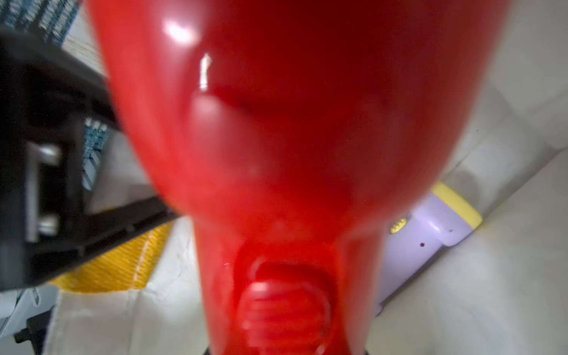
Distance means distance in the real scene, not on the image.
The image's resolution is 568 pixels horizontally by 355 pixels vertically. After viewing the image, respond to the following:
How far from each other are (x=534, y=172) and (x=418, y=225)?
99 millimetres

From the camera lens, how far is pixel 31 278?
2.92 inches

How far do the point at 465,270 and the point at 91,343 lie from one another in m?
0.23

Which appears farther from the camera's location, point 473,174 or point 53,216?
point 473,174

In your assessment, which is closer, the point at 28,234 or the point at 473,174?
the point at 28,234

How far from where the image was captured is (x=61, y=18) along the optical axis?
350mm

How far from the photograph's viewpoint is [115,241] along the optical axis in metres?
0.09

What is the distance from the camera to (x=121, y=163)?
94 millimetres

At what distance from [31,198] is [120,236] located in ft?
0.10

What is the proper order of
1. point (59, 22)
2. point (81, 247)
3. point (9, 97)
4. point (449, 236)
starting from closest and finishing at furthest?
point (9, 97) → point (81, 247) → point (449, 236) → point (59, 22)

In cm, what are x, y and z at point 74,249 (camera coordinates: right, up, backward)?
(-6.9, -2.2, -8.3)

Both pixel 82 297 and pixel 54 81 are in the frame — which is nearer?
pixel 54 81

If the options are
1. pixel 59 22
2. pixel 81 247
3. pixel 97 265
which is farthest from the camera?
pixel 59 22

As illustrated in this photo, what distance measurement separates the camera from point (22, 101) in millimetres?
64

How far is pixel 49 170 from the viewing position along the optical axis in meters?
0.07

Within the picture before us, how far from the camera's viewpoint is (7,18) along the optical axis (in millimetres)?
317

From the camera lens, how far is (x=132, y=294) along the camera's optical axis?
117mm

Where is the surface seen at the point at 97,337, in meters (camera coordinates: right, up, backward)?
(-0.081, -0.065, -0.108)

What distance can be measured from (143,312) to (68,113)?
92mm

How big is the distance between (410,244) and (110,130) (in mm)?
212

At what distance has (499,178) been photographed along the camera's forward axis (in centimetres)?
21.1

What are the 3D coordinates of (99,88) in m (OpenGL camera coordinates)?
(-0.055, 0.024, -0.078)

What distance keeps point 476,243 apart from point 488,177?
0.187 feet
